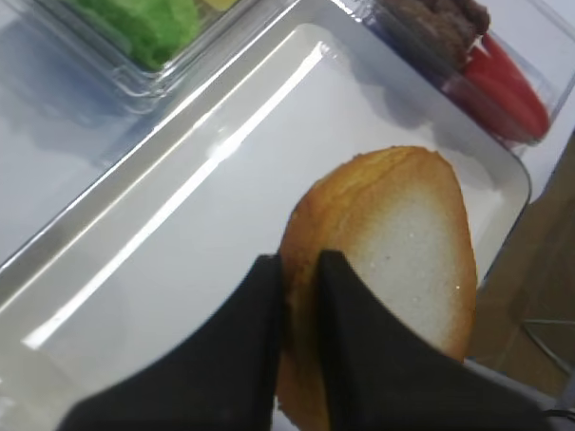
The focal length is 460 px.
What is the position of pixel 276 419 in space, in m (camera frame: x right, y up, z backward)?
(-0.007, -0.130, -0.306)

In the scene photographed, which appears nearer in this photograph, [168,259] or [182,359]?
[182,359]

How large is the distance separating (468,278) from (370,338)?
10.0 cm

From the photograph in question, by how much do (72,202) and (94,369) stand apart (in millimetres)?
101

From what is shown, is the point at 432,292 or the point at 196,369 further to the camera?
the point at 432,292

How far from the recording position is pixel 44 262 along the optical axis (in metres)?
0.289

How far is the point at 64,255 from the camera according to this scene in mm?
297

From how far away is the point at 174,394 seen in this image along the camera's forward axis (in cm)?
5.9

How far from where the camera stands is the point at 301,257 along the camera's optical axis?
0.120 metres

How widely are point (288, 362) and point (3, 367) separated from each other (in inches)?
8.95

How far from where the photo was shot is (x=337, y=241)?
12.3 cm

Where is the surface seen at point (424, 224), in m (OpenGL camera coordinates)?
(0.043, -0.003, -0.147)

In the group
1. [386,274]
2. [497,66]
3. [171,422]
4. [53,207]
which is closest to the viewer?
[171,422]

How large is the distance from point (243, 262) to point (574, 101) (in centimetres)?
36.6

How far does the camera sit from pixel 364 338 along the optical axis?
0.253 ft

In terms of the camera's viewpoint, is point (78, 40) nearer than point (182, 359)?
No

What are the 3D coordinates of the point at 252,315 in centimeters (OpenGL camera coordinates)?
(-0.6, -1.8, -8.6)

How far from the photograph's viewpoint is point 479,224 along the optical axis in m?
0.388

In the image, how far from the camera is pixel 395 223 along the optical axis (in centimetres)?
13.8

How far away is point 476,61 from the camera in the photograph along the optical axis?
1.164ft

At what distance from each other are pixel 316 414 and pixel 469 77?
1.035 ft

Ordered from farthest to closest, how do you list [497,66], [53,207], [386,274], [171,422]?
[497,66]
[53,207]
[386,274]
[171,422]

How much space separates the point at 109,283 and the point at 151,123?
0.377 feet
